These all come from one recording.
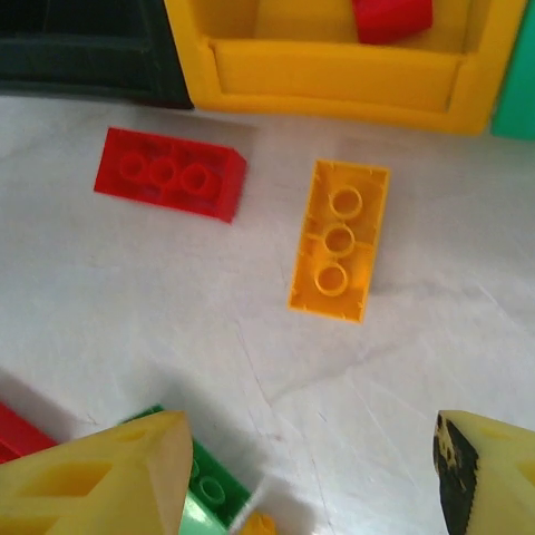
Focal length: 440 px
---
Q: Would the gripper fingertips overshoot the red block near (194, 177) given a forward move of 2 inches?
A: no
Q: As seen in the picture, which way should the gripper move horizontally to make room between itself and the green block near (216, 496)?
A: right
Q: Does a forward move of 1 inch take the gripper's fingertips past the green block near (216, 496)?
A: no
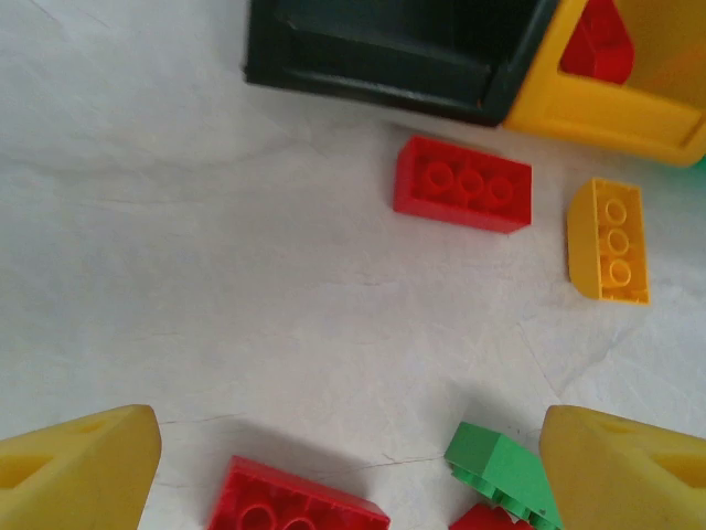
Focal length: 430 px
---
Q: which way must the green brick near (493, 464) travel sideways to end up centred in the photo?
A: left
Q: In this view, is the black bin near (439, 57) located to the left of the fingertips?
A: no
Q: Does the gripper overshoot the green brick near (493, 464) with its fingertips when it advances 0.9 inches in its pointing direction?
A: no
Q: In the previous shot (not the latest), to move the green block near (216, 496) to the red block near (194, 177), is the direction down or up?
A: up
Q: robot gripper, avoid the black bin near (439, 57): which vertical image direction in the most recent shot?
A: down
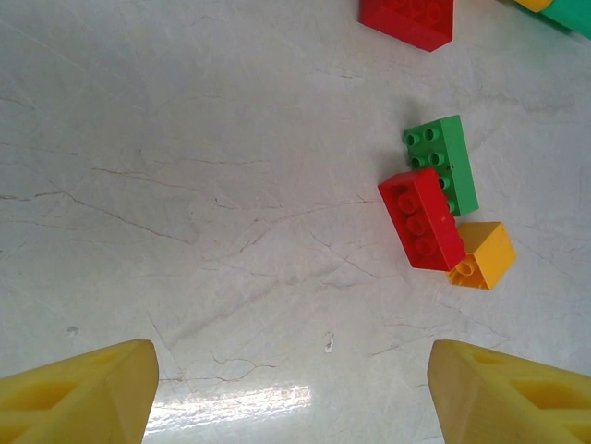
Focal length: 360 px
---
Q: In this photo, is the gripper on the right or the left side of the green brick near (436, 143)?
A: left
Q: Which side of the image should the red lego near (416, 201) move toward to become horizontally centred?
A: left
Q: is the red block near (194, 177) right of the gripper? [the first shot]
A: no
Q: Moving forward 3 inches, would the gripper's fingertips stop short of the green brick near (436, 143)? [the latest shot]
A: yes
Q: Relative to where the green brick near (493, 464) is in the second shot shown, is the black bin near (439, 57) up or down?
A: up
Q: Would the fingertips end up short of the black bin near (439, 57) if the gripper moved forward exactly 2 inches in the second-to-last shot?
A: yes
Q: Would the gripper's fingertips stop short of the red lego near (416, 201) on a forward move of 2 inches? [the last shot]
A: yes
